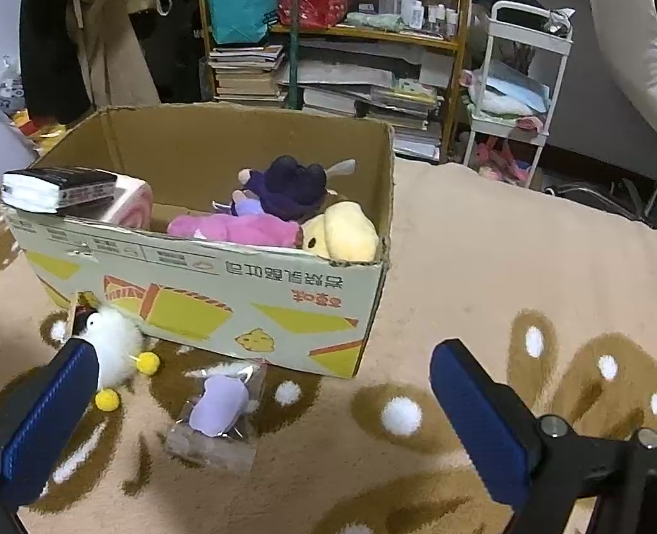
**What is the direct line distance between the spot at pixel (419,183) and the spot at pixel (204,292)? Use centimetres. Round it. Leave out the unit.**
30

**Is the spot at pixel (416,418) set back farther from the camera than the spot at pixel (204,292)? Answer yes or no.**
Yes

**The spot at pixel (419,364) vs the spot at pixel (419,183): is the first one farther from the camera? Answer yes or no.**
No

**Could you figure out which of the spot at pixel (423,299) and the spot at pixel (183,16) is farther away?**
spot at pixel (183,16)

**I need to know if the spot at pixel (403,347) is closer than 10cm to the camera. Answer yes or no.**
No

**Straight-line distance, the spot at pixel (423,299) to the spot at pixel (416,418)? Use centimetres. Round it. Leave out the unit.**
10

